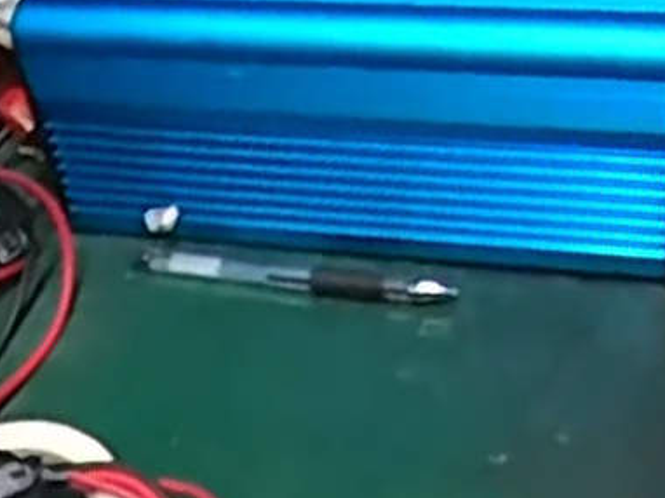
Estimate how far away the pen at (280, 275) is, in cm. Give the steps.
Opposite edges: (138, 261), (457, 297)
Physical size across the line of sight ≈ 13.0 cm
Size in the image = √((457 - 138)² + (297 - 261)²) = 321 px
Focal length ≈ 1380 px
Distance from the camera = focal length × physical size / size in the image = 1380 × 13.0 / 321 = 55.9 cm
